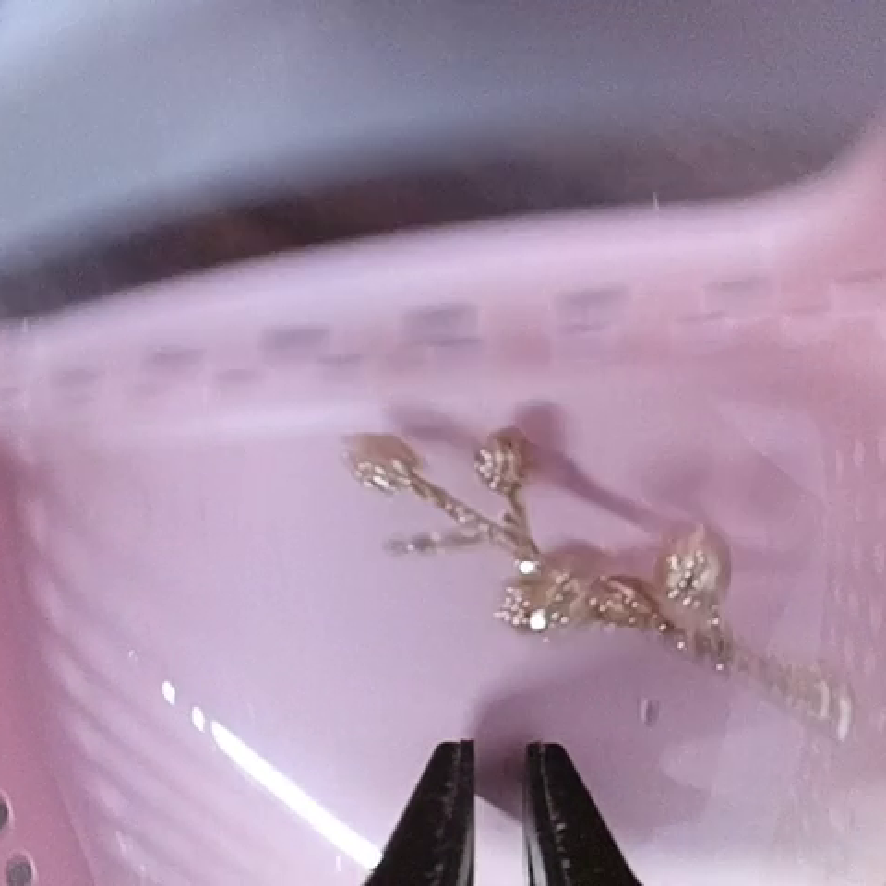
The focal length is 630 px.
Along the tool's pointing axis, how far past the tip is the gold beaded sprig located at (552, 595)?
Answer: About 0.5 inches along the axis.
Left/right offset of the gold beaded sprig located at (552, 595) with respect to the end effector?
Answer: 0.3 inches to the right, roughly.
vertical offset, wrist-cam image, gripper line to the gold beaded sprig located at (552, 595)
Answer: The gold beaded sprig located at (552, 595) is 1.1 inches up.
